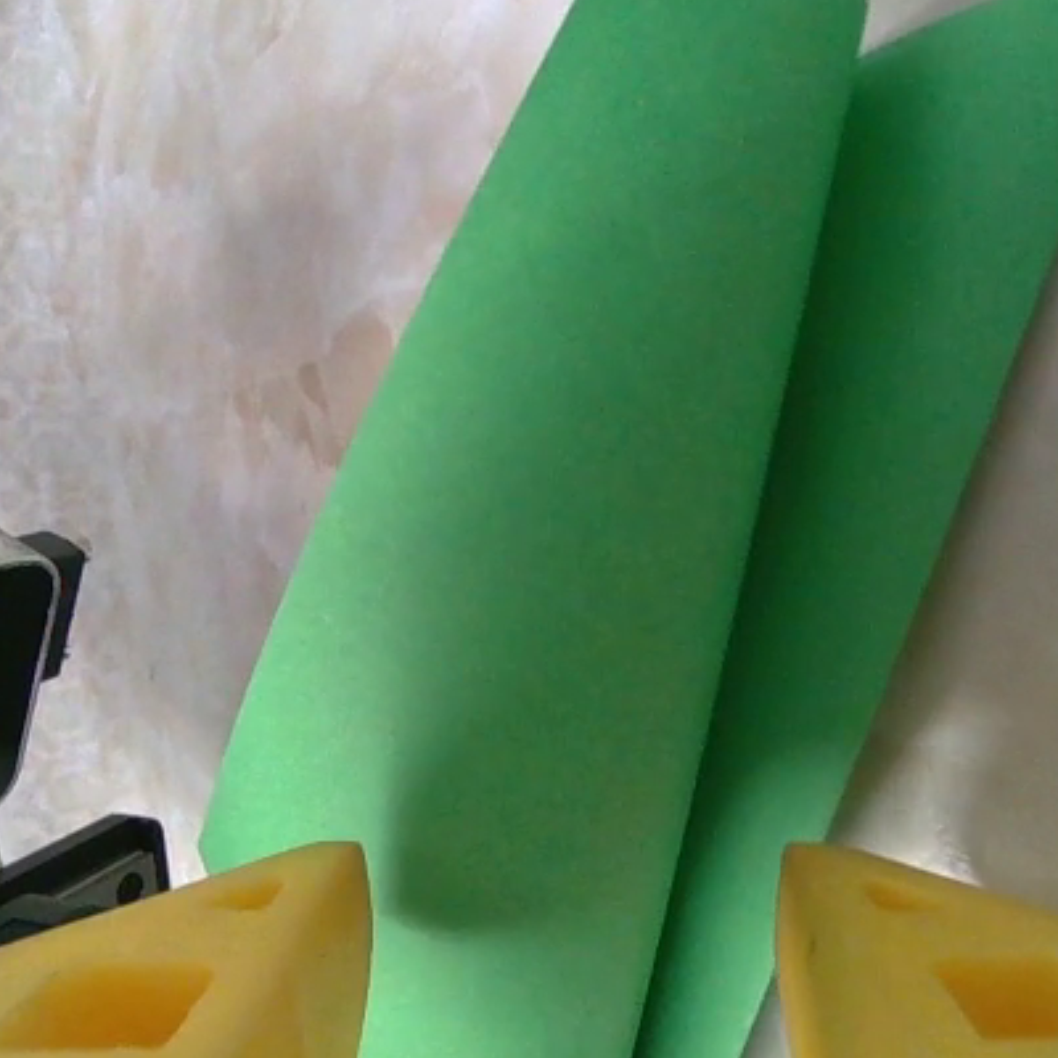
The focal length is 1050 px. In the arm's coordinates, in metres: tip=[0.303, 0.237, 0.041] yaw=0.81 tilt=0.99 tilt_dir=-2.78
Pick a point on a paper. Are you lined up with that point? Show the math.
Paper: at (588, 559)
Spot straight below the gripper: (576, 896)
Error right in the image ≈ 0.006 m
Error up in the image ≈ 0.032 m
Image right, in the arm's axes = (cos(yaw), sin(yaw)) = (cos(0.81), sin(0.81)) = (0.689, 0.724)
Image up, in the arm's axes = (-sin(yaw), cos(yaw)) = (-0.724, 0.689)
Move = error right × image right + error up × image up = 0.006 × (0.689, 0.724) + 0.032 × (-0.724, 0.689) = (-0.019, 0.026) m
New position = tip + move = (0.303, 0.237) + (-0.019, 0.026) = (0.284, 0.263) m
Distance to move = √((-0.019)² + 0.026²) = 0.032 m
Lined up (within 0.02 m)? 0.032 ≥ 0.02, so no
